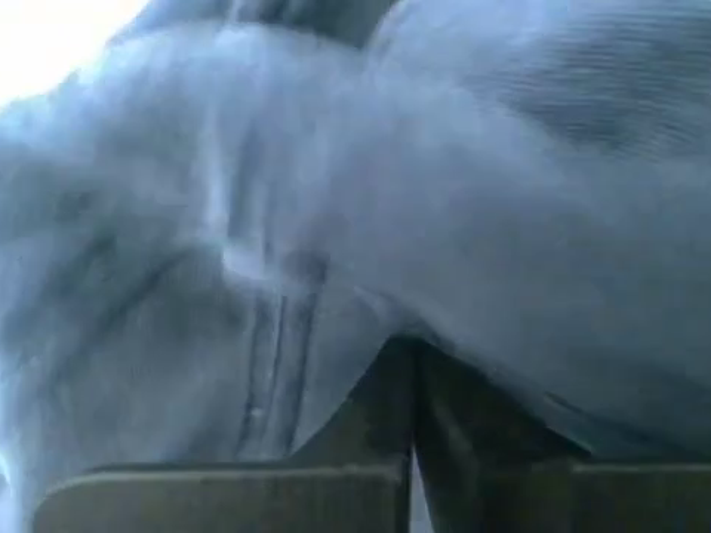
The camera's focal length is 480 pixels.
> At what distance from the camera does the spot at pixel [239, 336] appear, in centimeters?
11.1 cm
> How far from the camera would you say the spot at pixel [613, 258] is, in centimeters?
8.3 cm
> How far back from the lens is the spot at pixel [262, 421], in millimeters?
110 mm
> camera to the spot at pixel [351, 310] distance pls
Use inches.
4.1 in
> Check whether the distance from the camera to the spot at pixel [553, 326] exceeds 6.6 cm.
yes
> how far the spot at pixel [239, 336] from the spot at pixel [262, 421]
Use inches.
0.8 in
